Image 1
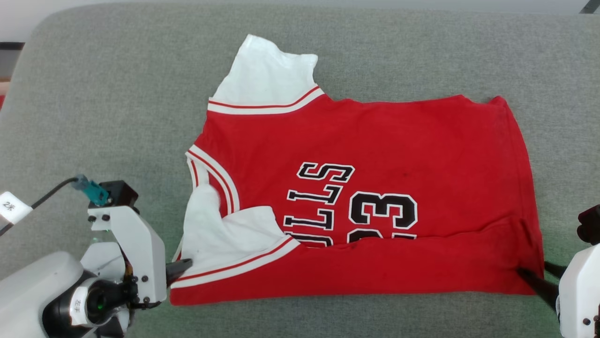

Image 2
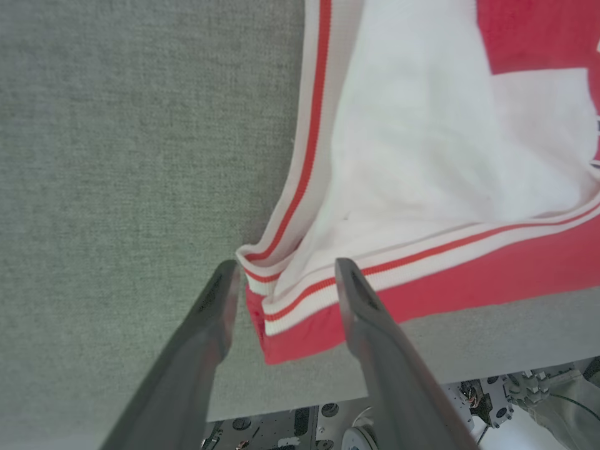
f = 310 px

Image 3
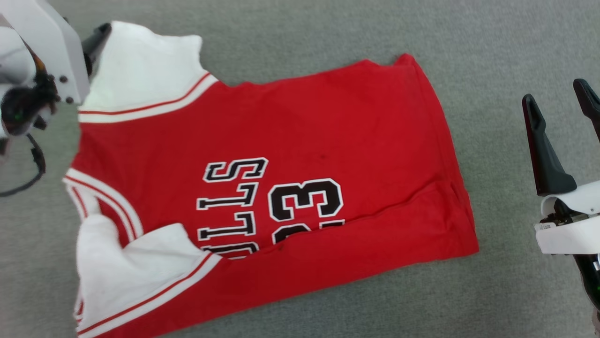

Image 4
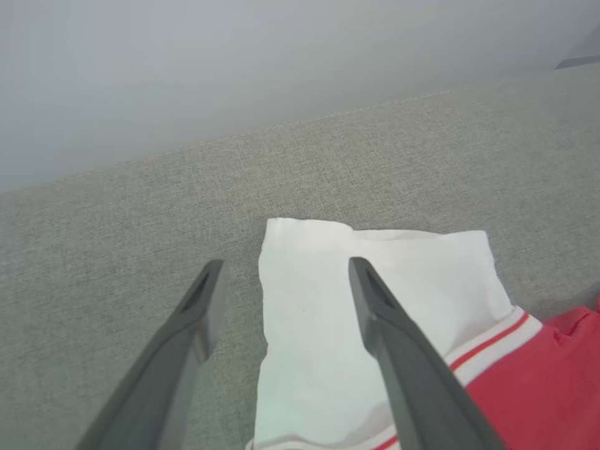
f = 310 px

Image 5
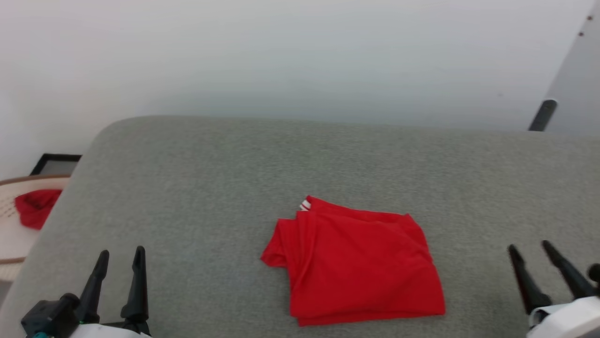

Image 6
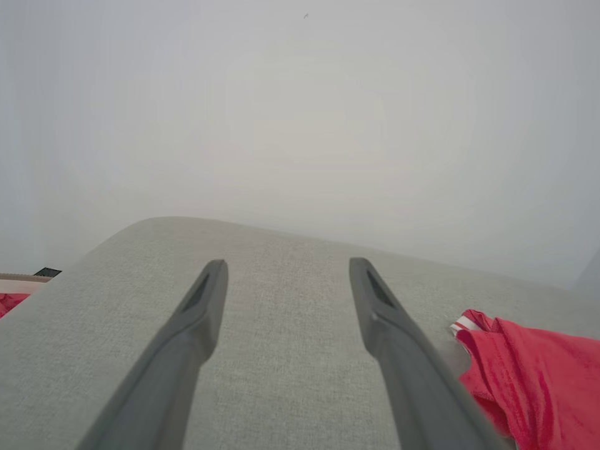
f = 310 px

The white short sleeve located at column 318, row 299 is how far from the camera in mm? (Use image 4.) 188 mm
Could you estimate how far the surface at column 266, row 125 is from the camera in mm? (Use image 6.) 587 mm
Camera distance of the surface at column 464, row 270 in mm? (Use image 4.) 197 mm
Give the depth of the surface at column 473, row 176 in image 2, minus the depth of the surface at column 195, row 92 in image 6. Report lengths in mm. -430 mm
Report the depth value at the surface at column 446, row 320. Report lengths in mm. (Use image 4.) 187 mm
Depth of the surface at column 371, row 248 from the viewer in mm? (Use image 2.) 149 mm
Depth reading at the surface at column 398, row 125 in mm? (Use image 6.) 573 mm
